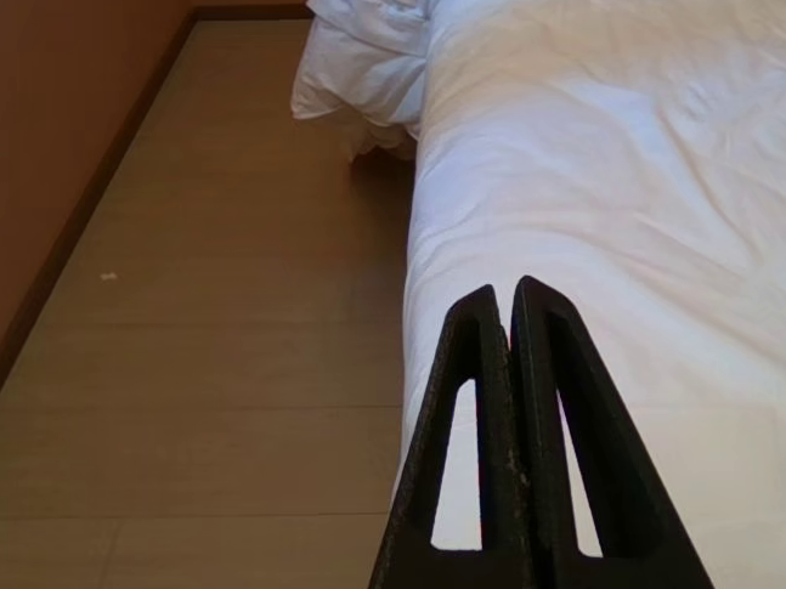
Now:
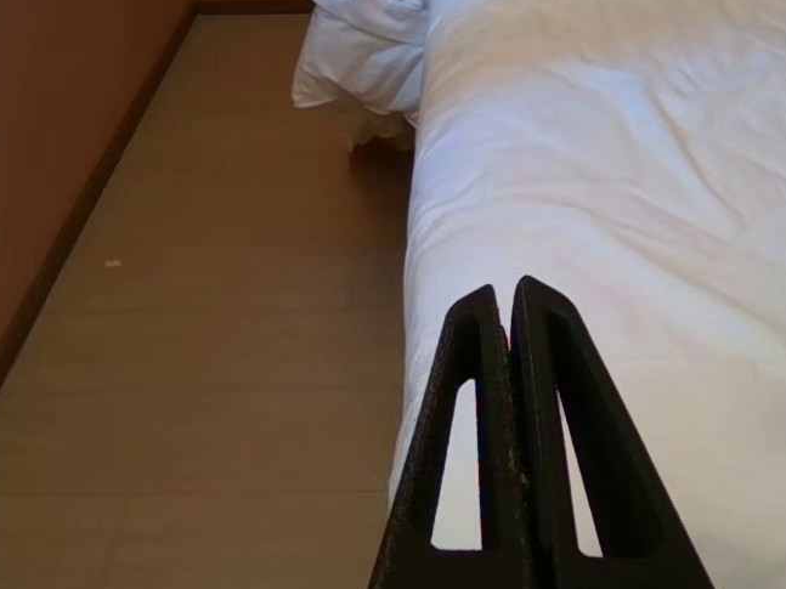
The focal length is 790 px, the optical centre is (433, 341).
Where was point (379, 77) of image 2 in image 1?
[380, 88]
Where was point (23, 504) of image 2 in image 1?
[15, 526]
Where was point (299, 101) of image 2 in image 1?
[298, 112]
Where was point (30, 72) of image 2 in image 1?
[26, 81]
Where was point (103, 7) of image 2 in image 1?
[102, 15]
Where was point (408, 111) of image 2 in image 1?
[410, 123]
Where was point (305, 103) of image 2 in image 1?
[304, 115]
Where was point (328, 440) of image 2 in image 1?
[327, 460]
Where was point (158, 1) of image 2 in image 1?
[158, 7]
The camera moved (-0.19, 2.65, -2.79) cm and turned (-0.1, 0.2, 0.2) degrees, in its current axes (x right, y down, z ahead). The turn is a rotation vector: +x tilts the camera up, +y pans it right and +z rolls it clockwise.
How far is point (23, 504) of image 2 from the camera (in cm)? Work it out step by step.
In image 1: (15, 526)
Lens distortion: small
Without the rotation = (15, 526) rotated by (0.1, -0.2, -0.2) degrees = (12, 526)
Shift in y = 526 - 504 = 22 px
Pixels from centre = 526 - 341 = 185 px
Depth = (focal length * move down - pixels from centre * move ahead) / shift = (790 * 2.65 - 185 * (-2.79)) / 22 = (2093.5 - (-516.15)) / 22 = 2609.65 / 22 = 118.6 cm
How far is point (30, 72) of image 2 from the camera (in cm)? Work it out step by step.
In image 1: (26, 81)
Lens distortion: small
Without the rotation = (26, 81) rotated by (0.1, -0.2, -0.2) degrees = (21, 80)
Shift in x = 21 - 30 = -9 px, too small to triangulate
Estimated depth: about 147.1 cm
